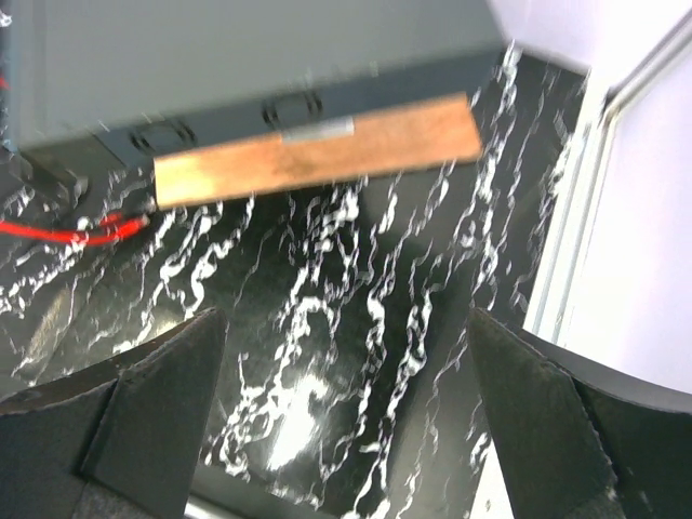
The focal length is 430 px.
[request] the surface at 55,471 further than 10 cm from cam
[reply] No.
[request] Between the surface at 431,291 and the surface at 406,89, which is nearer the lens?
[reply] The surface at 406,89.
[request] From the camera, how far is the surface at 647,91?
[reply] 58.3 cm.
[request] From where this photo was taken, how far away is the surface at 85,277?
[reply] 52.3 cm.
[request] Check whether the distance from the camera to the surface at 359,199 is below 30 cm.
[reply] No.
